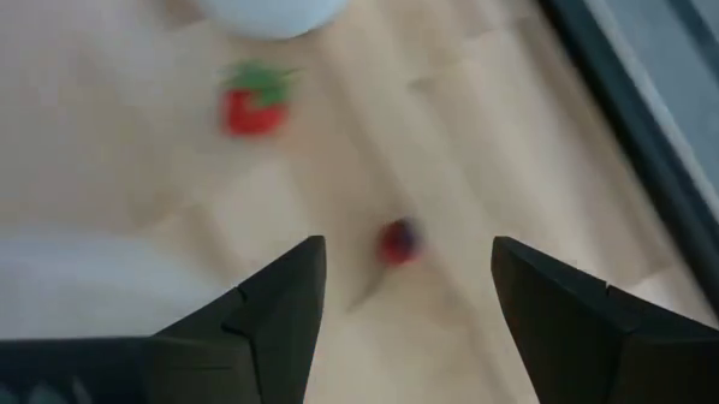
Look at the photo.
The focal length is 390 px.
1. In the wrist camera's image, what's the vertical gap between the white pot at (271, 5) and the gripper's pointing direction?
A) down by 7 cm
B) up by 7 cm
B)
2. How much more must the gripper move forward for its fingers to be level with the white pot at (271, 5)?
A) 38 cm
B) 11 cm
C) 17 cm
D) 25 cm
B)
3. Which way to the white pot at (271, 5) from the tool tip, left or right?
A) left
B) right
A)
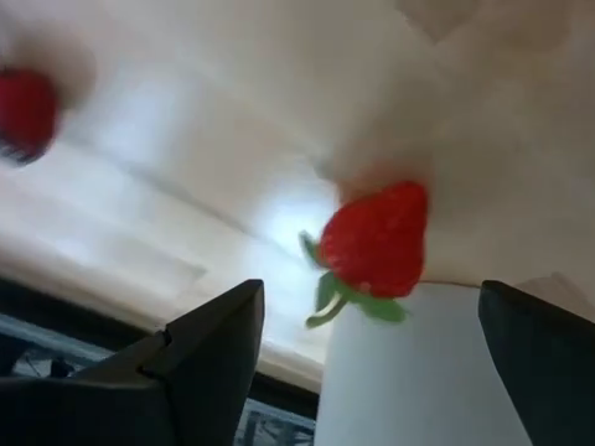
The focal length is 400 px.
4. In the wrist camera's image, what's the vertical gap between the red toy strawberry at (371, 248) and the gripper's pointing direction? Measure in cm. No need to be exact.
up by 1 cm
